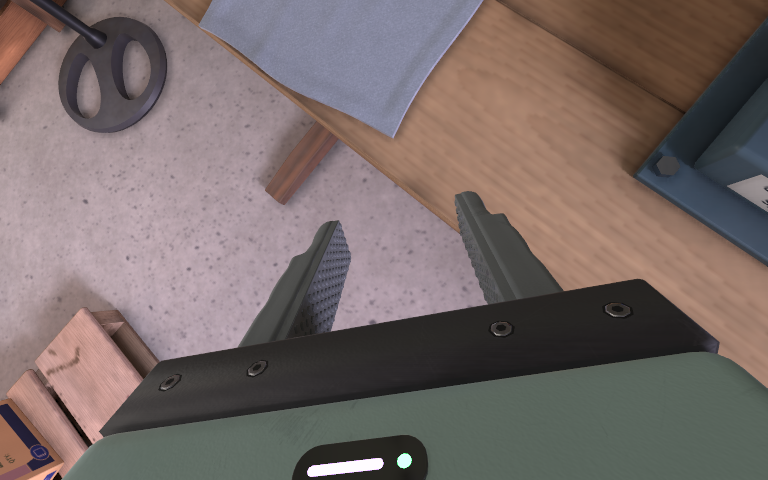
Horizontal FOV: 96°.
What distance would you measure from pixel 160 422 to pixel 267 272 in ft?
3.671

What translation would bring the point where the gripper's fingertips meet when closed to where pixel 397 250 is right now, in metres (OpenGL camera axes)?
(0.033, -0.039, -0.882)

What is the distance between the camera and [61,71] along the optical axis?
1325 mm

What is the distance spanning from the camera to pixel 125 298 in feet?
3.965

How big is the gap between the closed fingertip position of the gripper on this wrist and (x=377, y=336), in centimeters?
11.6

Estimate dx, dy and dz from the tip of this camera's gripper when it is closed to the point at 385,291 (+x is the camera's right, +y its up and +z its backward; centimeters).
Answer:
(-0.4, -16.3, -87.4)

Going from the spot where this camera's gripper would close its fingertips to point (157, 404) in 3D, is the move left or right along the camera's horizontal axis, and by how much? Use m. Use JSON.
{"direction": "left", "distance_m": 0.055}

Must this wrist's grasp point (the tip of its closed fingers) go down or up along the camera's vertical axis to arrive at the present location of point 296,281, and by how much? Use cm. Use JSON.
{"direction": "down", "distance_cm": 2.2}

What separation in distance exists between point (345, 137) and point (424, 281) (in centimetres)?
77.2

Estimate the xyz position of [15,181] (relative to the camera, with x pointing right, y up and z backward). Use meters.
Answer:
(-1.427, 0.227, -1.347)

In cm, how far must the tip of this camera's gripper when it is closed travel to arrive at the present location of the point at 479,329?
12.1

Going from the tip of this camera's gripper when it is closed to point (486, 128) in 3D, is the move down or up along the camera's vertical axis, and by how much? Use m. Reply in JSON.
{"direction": "up", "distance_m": 0.089}

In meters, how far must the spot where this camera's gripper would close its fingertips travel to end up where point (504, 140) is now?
0.163

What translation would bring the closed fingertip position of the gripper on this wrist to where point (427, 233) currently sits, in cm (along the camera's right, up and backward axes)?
(12.3, 1.3, -87.2)

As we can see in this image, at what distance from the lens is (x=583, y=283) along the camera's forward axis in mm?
272

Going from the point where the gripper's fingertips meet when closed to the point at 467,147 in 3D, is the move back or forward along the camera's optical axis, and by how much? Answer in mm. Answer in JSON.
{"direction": "forward", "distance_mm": 113}

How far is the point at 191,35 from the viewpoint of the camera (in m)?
1.284

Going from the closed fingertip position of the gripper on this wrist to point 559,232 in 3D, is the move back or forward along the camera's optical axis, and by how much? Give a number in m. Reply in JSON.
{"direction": "forward", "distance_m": 0.093}

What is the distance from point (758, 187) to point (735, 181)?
12 millimetres

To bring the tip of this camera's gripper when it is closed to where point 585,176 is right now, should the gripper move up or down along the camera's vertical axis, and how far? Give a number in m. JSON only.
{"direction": "up", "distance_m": 0.045}
